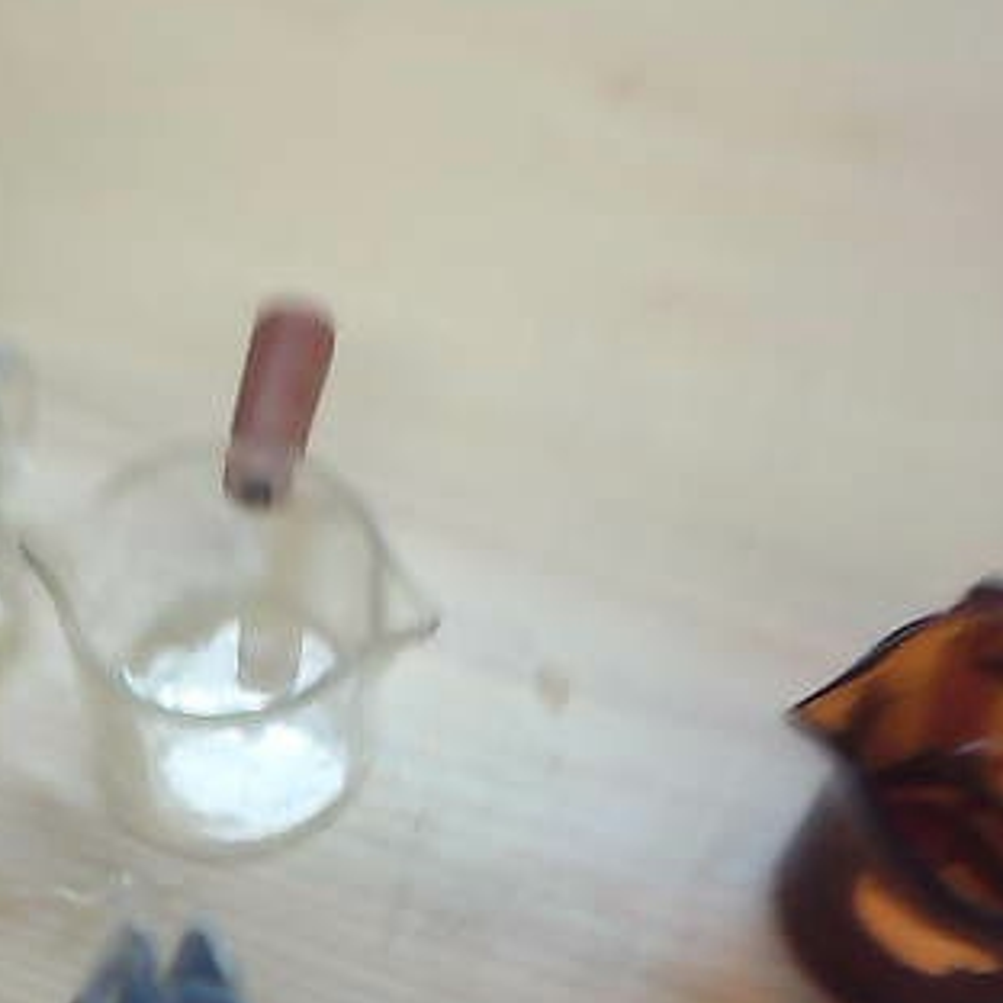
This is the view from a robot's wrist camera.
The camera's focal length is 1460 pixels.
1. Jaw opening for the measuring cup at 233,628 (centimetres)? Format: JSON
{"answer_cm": 7.5}
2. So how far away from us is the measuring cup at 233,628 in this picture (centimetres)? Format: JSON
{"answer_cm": 32.0}
